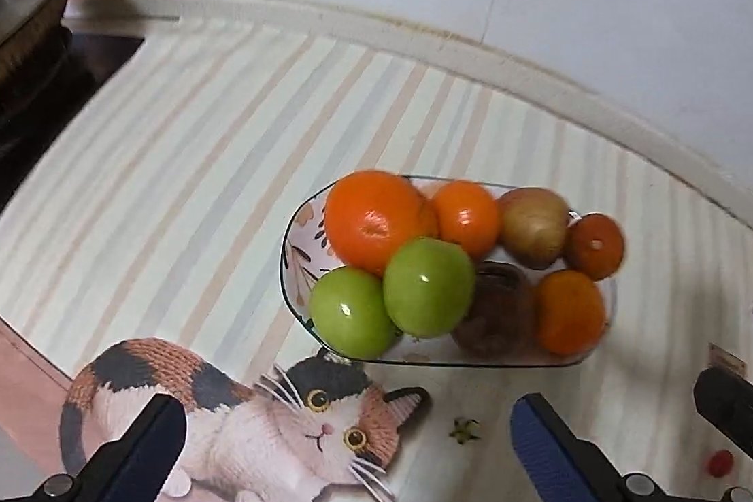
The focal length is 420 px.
Q: gripper aperture needed for the green apple at (431, 274)?
A: 5.3 cm.
Q: How far is the green apple at (431, 274) located from the fruit tray at (307, 253)?
A: 12.4 cm.
Q: What is the distance between the camera and the fruit tray?
A: 32.5 cm.
